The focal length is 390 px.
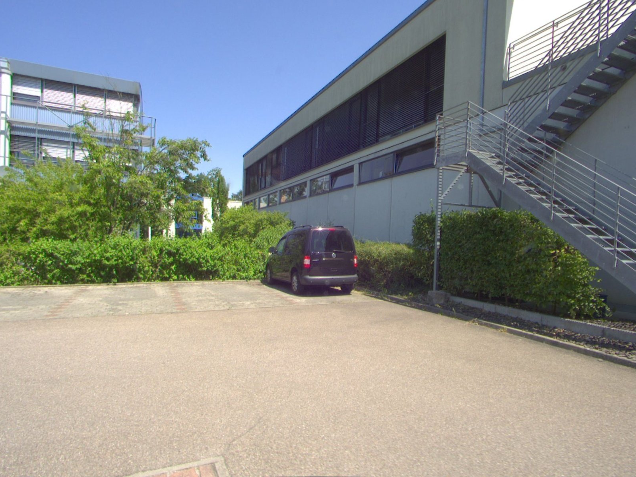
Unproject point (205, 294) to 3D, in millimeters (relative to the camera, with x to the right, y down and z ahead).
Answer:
(-3048, 1462, 10499)

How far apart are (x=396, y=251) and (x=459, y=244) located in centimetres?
281

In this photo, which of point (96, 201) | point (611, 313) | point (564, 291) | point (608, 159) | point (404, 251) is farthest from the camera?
point (96, 201)

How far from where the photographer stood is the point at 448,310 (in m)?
8.37

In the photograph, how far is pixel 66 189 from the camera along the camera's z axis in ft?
41.8

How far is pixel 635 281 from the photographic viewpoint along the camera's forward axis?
5.56 m

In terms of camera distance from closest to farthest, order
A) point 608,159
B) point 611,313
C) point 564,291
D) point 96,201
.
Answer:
point 564,291 → point 611,313 → point 608,159 → point 96,201

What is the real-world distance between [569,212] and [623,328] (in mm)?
2390

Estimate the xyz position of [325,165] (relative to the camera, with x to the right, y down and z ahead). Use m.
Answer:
(0.43, -3.88, 21.64)

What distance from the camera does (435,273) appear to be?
11.5 meters

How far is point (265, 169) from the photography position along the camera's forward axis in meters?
32.9

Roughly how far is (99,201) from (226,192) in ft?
92.3

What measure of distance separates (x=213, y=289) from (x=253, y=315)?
400 centimetres

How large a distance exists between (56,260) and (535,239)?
12.7 meters

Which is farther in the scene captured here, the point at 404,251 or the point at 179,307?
the point at 404,251

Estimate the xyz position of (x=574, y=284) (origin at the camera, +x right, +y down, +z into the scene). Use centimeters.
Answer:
(423, 73, 645)

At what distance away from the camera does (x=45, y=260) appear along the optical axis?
1142cm

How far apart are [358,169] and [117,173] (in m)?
9.81

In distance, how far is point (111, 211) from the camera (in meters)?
13.4

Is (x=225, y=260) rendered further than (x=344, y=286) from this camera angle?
Yes

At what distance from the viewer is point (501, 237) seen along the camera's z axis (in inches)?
298

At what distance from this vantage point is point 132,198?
14598mm
